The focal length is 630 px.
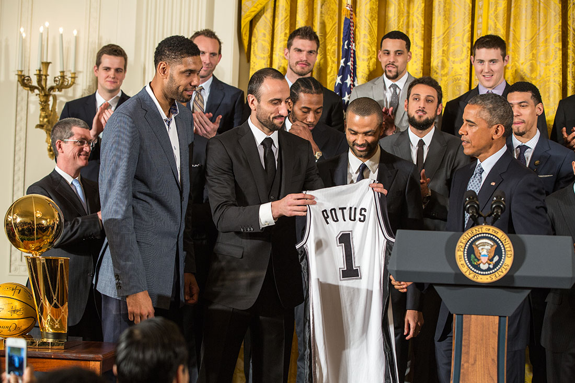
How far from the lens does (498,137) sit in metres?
3.79

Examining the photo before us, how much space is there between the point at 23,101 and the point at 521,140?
4.30 meters

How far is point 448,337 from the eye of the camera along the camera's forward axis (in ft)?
12.0

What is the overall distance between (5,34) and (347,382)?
4.47 metres

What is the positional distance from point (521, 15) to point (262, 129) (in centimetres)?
339

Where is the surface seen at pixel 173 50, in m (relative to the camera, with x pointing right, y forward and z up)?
(-0.59, 3.24, 0.73)

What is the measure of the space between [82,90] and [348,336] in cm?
356

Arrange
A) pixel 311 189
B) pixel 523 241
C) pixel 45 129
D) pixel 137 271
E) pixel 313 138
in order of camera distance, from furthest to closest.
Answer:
pixel 45 129 → pixel 313 138 → pixel 311 189 → pixel 137 271 → pixel 523 241

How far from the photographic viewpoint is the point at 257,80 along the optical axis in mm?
3621

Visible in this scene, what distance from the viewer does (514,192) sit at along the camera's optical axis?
3.43 metres

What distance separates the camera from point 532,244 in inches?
94.3

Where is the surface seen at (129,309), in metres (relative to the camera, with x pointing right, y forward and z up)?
(-0.74, 2.96, -0.56)

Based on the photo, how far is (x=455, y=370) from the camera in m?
2.48

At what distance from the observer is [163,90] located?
3.26m

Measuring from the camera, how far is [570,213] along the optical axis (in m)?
3.77

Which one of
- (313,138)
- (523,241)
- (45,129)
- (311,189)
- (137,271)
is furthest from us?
(45,129)

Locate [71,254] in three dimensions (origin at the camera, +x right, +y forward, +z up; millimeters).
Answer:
(-1314, 3816, -381)

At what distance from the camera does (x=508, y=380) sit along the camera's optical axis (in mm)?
3320

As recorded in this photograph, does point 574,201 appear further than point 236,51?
No

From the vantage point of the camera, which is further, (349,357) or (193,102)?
(193,102)

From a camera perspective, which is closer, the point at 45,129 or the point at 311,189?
the point at 311,189

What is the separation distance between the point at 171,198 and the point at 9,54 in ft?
11.2

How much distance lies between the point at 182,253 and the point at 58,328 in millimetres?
712
